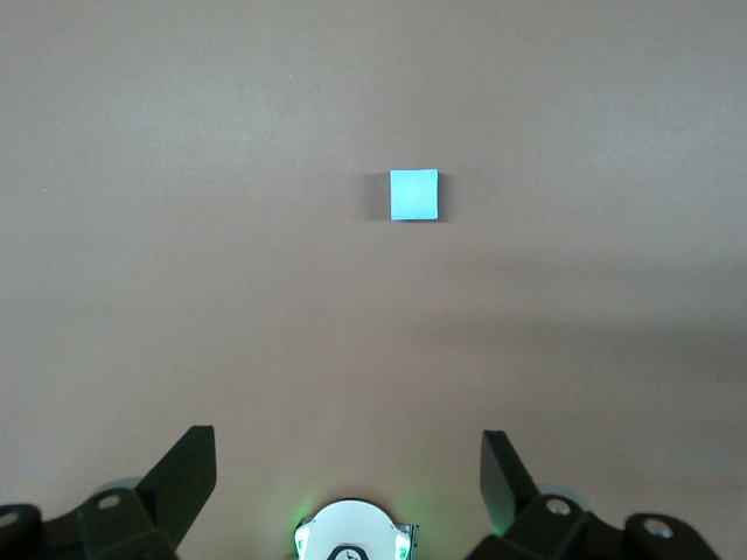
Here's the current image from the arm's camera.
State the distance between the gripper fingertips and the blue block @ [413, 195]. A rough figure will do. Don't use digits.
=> four hundred thirty-seven millimetres
